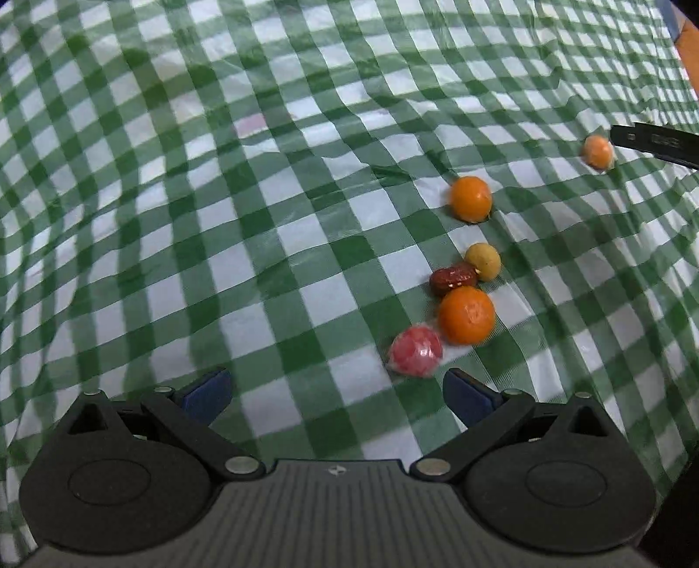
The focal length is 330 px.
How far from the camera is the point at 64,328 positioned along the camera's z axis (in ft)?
0.708

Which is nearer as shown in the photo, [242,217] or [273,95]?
[242,217]

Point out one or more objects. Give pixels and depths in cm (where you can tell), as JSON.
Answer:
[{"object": "dark red date", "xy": [453, 280], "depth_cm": 20.5}, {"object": "green-checked cloth", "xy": [271, 245], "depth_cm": 24.4}, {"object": "black bar", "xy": [655, 142]}, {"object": "pink wrapped ball", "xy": [414, 356], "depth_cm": 18.1}, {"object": "yellow fruit", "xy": [483, 261], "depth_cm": 20.9}, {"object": "smaller orange", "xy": [471, 198], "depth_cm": 23.1}]

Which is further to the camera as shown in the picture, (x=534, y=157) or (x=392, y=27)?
(x=392, y=27)

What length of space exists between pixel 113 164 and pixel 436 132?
36.1cm

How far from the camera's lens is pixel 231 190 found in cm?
26.9

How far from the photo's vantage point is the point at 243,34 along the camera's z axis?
268mm

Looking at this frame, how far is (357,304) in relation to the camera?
220 mm

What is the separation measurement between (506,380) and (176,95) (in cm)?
41.0

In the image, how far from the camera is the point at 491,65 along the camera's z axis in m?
0.320

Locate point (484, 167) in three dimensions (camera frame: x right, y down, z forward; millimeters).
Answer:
(134, -114, 264)

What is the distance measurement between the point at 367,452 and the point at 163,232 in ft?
0.794

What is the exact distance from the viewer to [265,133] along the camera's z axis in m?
0.305

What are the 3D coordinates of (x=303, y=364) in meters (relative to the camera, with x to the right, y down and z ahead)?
(-0.023, 0.047, 0.204)

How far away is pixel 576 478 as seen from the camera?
0.044m

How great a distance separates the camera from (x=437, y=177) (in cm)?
26.2

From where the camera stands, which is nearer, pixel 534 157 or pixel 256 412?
pixel 256 412

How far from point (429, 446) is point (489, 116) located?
13.20 inches
